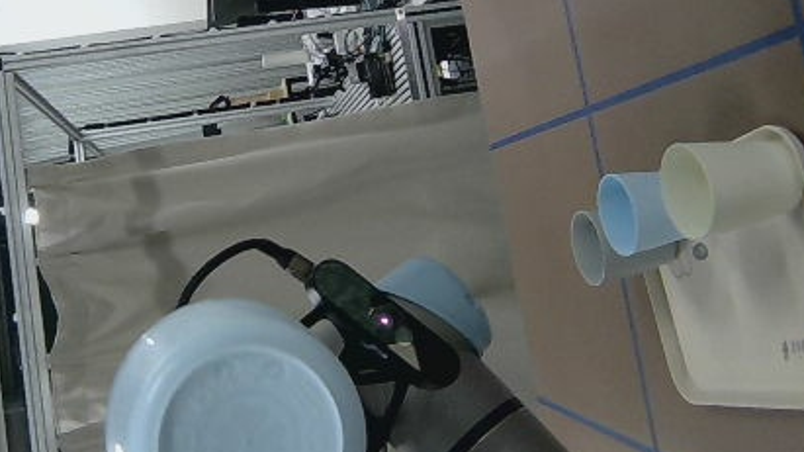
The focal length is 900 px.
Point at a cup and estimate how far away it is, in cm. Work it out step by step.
Location: (720, 184)
Edges: (730, 142), (735, 228)
Size in pixels = √((735 − 730)² + (228 − 142)²) = 86 px
Physical size ≈ 6.6 cm
Distance = focal length × physical size / size in pixels = 900 × 6.6 / 86 = 69.1 cm
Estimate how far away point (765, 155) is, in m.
0.696
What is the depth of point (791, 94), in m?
0.700
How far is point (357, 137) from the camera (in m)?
2.031
